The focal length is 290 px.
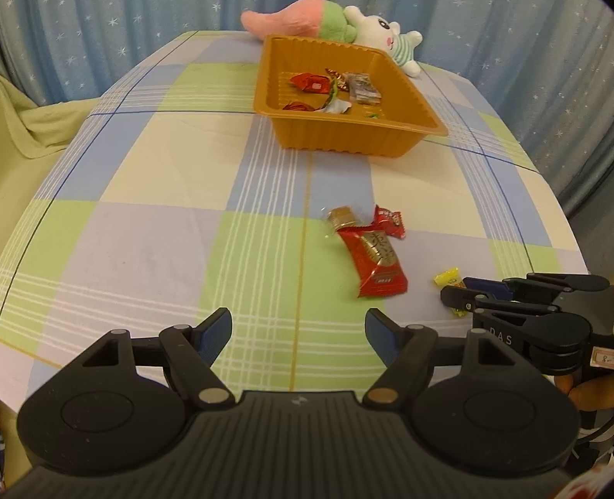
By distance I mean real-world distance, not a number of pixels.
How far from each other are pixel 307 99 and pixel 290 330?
329 millimetres

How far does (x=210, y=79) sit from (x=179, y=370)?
0.473 m

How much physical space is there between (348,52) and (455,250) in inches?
14.63

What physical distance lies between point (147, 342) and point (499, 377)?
0.361 feet

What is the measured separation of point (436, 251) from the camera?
0.900 ft

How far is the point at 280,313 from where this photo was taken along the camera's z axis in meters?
0.221

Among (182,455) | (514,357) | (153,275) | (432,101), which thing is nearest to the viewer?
(182,455)

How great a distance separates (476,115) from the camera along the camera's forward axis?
0.478m

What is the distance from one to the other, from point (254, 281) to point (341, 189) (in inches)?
5.43

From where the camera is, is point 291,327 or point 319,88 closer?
point 291,327

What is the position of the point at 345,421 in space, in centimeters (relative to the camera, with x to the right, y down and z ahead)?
(0.8, 3.6, 5.3)

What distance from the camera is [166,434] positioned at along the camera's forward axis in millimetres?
44

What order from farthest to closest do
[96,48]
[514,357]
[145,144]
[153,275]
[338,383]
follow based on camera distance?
[96,48], [145,144], [153,275], [338,383], [514,357]

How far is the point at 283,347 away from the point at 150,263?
13.4cm

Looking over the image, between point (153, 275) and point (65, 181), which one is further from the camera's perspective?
point (65, 181)

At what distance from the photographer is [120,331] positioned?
0.278 feet

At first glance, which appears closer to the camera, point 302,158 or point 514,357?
point 514,357

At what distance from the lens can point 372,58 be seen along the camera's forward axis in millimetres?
416

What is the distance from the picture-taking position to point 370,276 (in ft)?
0.723

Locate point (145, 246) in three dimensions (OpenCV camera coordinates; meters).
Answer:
(-0.146, -0.002, 0.232)

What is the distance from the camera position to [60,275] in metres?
0.200

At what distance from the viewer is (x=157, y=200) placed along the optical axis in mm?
260

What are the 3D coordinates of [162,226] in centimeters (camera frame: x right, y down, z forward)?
(-13.5, -2.1, 24.6)
